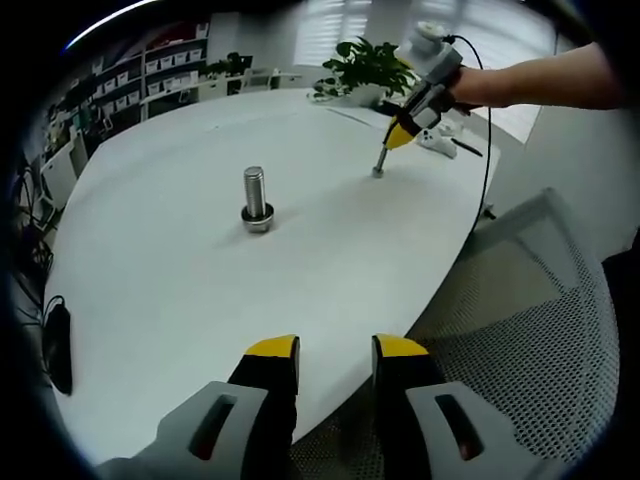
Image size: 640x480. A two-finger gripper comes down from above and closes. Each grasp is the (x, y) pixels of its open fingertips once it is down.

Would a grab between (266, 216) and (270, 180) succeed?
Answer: Yes

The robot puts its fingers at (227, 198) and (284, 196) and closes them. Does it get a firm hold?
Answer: Yes

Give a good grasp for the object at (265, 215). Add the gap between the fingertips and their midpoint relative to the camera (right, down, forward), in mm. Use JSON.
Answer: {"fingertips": [[225, 200], [286, 195]], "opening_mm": 63, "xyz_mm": [-77, -46, 200]}

